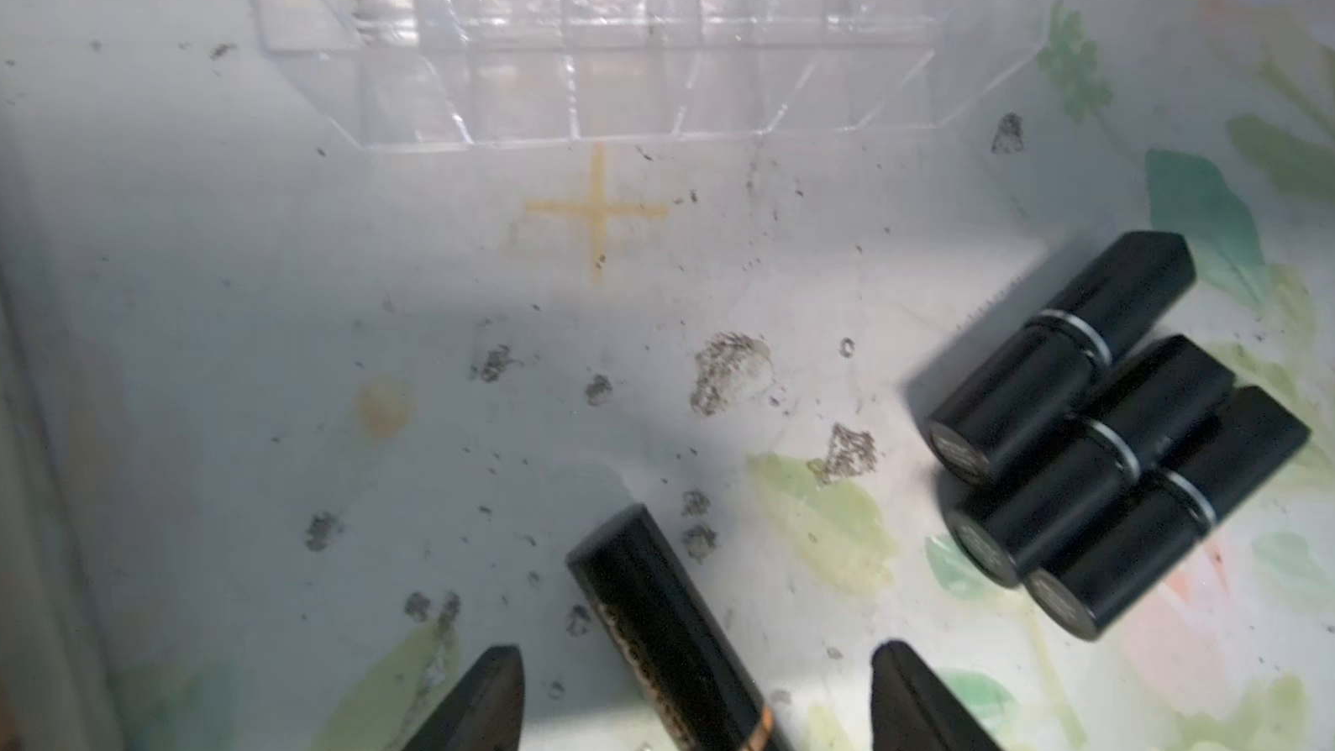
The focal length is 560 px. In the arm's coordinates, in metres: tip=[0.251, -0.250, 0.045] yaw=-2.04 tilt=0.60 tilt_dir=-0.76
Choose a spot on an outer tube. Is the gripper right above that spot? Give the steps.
Outer tube: pixel (633, 578)
Going straight down, the gripper lands at: (679, 615)
Offset right in the image ≈ -0.009 m
Offset up in the image ≈ 0.007 m
Image right, in the arm's axes = (cos(yaw), sin(yaw)) = (cos(-2.04), sin(-2.04)) = (-0.452, -0.892)
Image up, in the arm's axes = (-sin(yaw), cos(yaw)) = (0.892, -0.452)
Move = offset right × image right + offset up × image up = -0.009 × (-0.452, -0.892) + 0.007 × (0.892, -0.452) = (0.010, 0.005) m
Goal = tip + move = (0.251, -0.250) + (0.010, 0.005) = (0.261, -0.245) m
Length of the move = √(0.010² + 0.005²) = 0.011 m
Lined up (within 0.02 m)? 0.011 < 0.02, so yes
